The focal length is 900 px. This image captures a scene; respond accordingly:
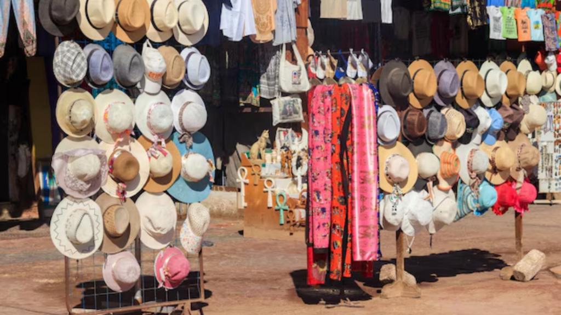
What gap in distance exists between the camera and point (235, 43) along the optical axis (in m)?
14.9

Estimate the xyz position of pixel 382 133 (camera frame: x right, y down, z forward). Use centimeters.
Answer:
(96, -23, 845)

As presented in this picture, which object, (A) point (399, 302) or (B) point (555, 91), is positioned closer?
(A) point (399, 302)

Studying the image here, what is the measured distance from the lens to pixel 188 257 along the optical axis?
37.4 ft

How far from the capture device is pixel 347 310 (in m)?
8.05

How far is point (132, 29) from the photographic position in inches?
295

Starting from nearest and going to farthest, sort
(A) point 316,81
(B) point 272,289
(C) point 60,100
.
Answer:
(C) point 60,100
(B) point 272,289
(A) point 316,81

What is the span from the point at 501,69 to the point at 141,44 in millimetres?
4136

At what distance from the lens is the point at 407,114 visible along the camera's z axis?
8750mm

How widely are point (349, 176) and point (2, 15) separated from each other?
18.1 feet

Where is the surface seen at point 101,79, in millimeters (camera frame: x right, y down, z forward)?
(-1437, -632, 7215)

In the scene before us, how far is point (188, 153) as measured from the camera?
784 cm

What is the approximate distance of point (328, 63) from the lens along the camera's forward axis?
14680mm

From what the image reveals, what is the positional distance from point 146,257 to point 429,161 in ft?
13.4

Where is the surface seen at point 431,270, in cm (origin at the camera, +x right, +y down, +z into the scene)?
(169, 127, 1003)

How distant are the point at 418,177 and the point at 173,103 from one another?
2598mm

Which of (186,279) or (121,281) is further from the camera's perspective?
(186,279)

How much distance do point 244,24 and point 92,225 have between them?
6884 mm

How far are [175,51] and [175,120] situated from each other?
0.59 meters

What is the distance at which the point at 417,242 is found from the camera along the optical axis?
1228cm

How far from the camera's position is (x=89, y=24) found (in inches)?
285

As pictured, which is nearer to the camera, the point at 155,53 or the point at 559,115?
the point at 155,53

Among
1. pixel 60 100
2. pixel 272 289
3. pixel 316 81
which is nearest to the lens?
pixel 60 100
